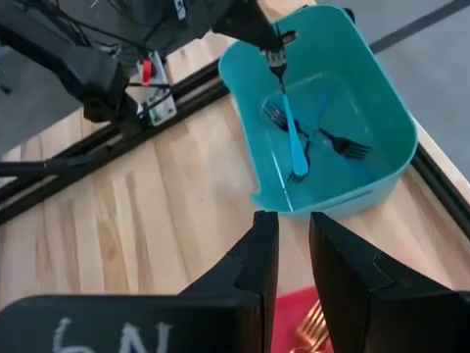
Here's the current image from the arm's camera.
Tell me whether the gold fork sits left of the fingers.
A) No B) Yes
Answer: A
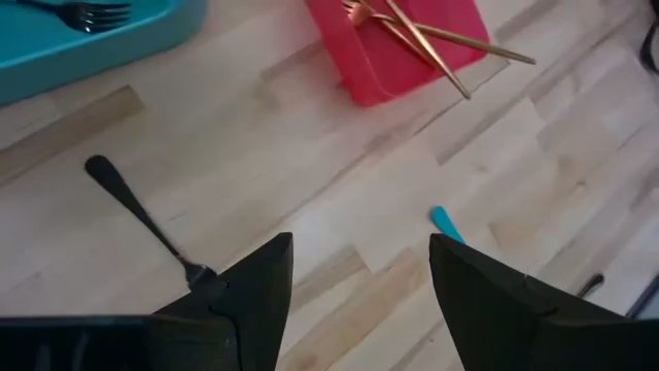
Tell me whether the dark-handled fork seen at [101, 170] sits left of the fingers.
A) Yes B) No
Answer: A
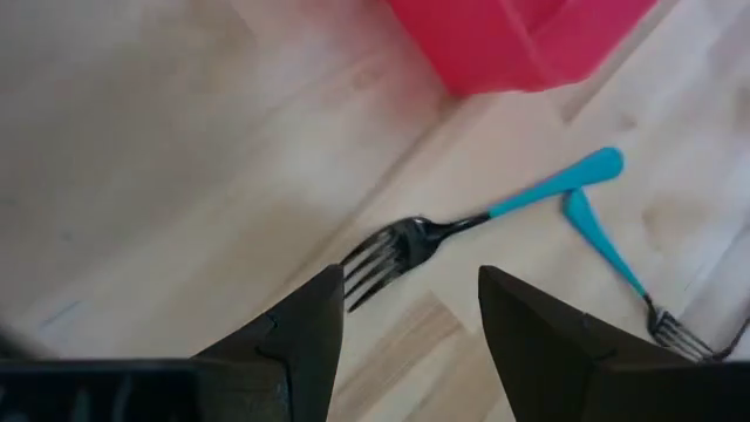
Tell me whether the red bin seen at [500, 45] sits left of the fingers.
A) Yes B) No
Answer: B
